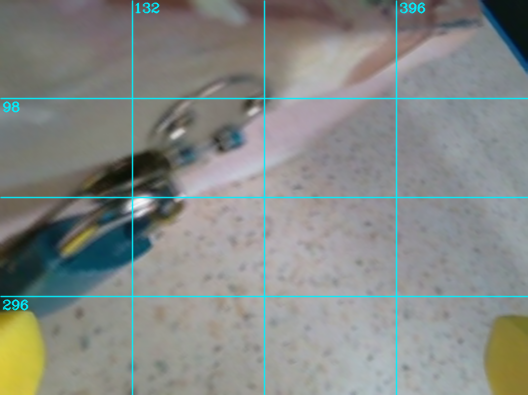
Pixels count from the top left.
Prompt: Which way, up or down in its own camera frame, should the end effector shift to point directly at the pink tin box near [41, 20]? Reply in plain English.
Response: Looks like up.

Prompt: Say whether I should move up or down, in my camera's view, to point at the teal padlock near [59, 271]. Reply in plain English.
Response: Up.

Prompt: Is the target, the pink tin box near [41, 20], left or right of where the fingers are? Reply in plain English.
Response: My answer: left.

